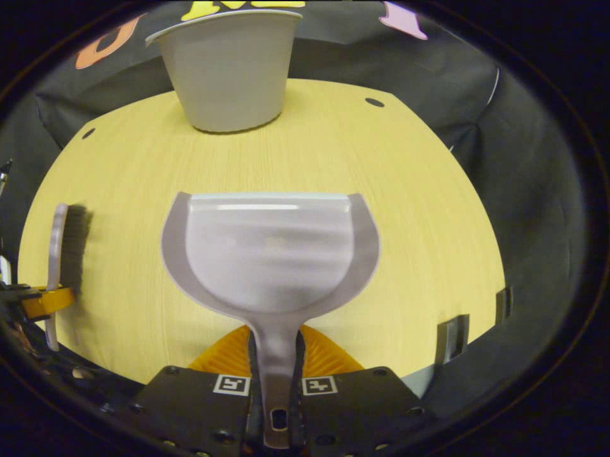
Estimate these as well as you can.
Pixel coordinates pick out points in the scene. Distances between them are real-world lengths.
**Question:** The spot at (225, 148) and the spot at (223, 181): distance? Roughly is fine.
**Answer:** roughly 67 millimetres

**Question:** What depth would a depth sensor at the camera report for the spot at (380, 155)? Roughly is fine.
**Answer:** Depth: 280 millimetres.

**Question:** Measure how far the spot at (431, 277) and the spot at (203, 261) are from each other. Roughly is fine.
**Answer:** About 249 millimetres apart.

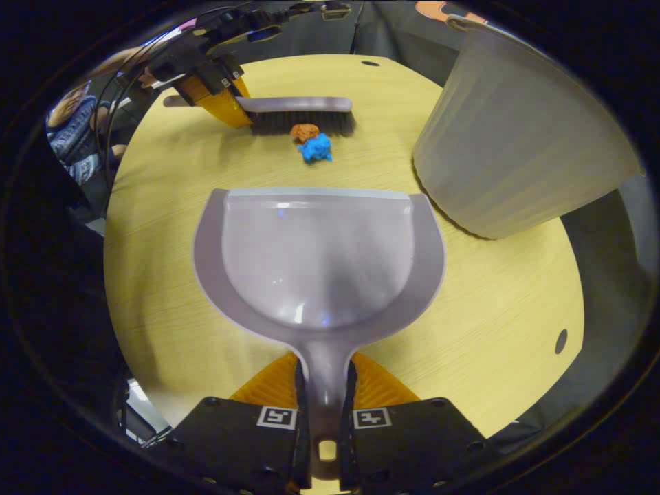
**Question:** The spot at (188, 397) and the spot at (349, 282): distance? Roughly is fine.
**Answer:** roughly 236 millimetres

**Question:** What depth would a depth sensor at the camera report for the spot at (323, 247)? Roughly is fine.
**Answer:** Depth: 194 millimetres.

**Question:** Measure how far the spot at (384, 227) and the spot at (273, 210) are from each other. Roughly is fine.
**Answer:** About 107 millimetres apart.

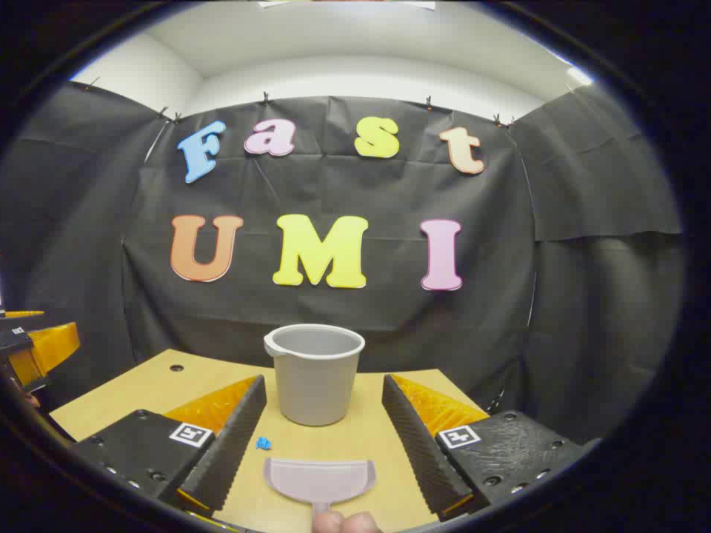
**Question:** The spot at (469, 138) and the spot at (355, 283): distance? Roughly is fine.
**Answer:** roughly 986 millimetres

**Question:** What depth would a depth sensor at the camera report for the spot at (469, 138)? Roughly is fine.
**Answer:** Depth: 925 millimetres.

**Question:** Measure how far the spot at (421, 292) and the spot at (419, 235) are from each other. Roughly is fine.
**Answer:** About 256 millimetres apart.

